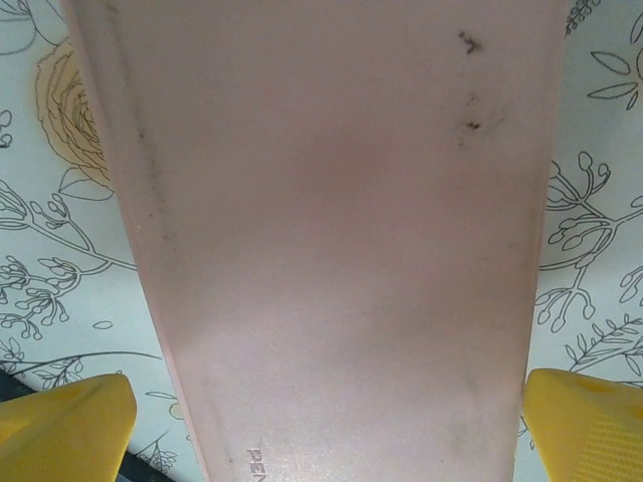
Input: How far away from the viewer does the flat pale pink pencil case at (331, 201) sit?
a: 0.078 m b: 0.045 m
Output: a
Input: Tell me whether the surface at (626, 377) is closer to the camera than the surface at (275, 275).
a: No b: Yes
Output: a
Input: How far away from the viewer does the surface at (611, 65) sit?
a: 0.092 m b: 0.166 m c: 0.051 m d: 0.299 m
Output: a
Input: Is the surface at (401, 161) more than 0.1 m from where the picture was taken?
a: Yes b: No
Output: b
